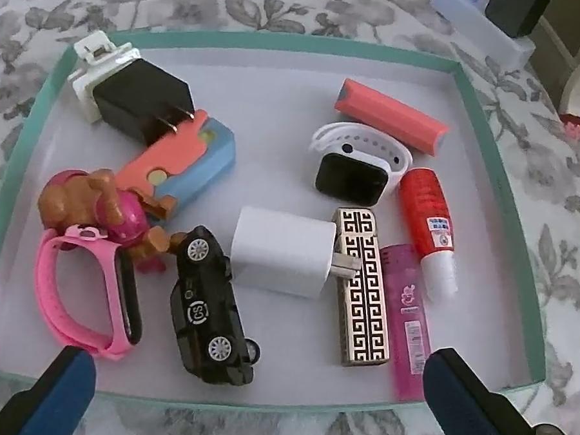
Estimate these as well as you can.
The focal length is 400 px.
If this photo were rotated 180 degrees, would the brown-and-pink toy pup end up to the right or left of the black toy car? right
Which way would a fan aimed from the white charger cube near (280, 260) at the brown-and-pink toy pup push the air, right or left as seen by the camera? left
Suppose the white clip stays put and the red-and-white tube is blown toward it. Would the red-and-white tube drift to the right in the photo? no
From the camera's view, is it untrue that the white smartwatch near (355, 160) is not to the right of the white clip? yes
Knock the black toy car into the coral bar: which way does the coral bar go on camera, left or right? right
If the white charger cube near (280, 260) should be pushed toward the red-and-white tube, do the fingers go on its right or left side in the camera image? left
